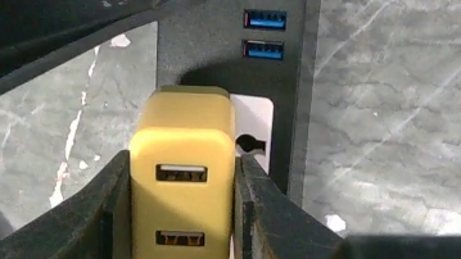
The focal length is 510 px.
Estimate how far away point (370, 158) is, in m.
0.18
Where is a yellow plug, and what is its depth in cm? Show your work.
Location: (182, 144)
Opposite edges: (131, 180), (233, 180)
Size in pixels = 233 - 131 = 102 px
Actual size ~ 2.6 cm
Depth = focal length * actual size / size in pixels = 510 * 2.6 / 102 = 13.0 cm
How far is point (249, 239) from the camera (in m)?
0.11
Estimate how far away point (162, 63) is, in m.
0.17
